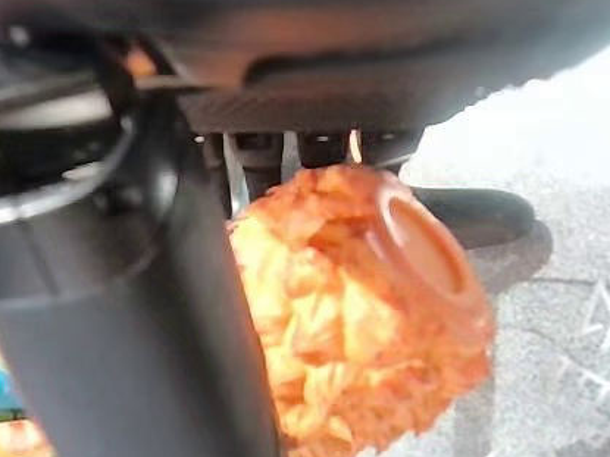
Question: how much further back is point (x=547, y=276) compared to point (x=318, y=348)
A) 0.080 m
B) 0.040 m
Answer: A) 0.080 m

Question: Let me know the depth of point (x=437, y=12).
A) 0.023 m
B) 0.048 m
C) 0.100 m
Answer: B) 0.048 m

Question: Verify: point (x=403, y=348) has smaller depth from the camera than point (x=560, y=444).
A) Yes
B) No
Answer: A) Yes

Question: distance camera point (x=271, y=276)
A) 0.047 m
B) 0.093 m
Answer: B) 0.093 m

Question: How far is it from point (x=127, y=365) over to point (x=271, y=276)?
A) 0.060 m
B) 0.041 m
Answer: B) 0.041 m

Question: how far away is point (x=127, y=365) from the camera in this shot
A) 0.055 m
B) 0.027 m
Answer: A) 0.055 m

